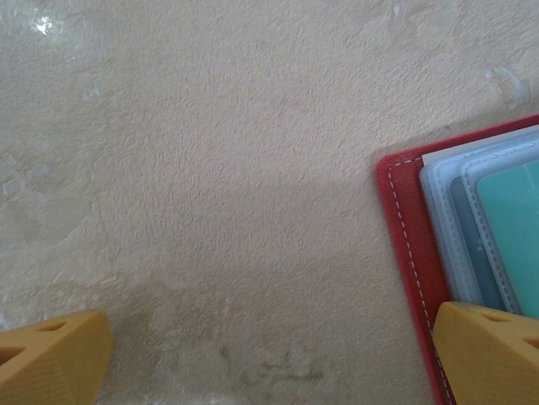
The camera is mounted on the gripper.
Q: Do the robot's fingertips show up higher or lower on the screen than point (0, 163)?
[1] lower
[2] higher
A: 1
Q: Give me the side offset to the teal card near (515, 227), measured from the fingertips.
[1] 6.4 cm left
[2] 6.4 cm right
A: 2
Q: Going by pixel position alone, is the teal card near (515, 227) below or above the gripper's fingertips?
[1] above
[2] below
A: 1
